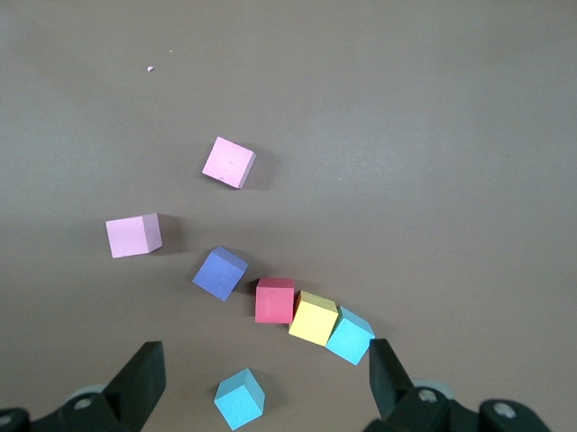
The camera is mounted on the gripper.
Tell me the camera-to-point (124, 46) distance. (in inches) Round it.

23

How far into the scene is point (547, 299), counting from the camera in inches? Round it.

24

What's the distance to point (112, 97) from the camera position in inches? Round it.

23

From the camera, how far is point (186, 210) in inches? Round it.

24

